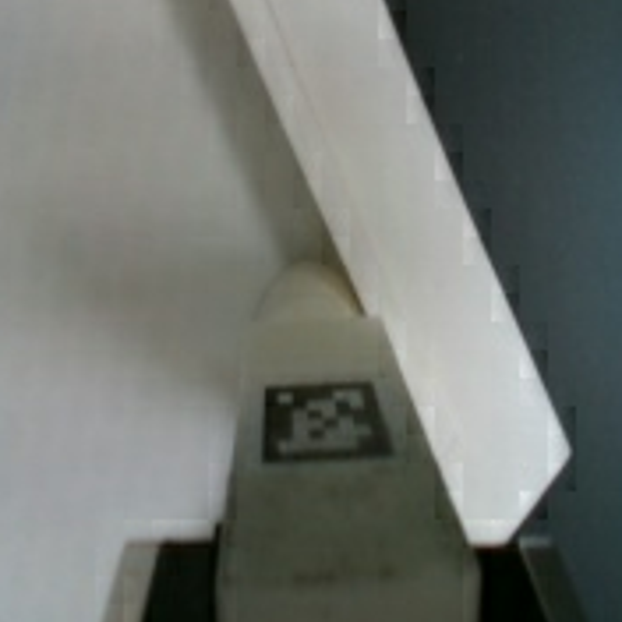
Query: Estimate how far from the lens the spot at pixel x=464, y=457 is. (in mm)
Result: 137 millimeters
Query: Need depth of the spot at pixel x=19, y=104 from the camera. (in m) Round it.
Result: 0.15 meters
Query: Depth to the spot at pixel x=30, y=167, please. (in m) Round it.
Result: 0.15 meters
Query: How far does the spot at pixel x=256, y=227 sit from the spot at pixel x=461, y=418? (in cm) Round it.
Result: 6 centimeters
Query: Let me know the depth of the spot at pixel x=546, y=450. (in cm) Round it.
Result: 14 centimeters
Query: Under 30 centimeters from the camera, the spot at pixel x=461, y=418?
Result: Yes
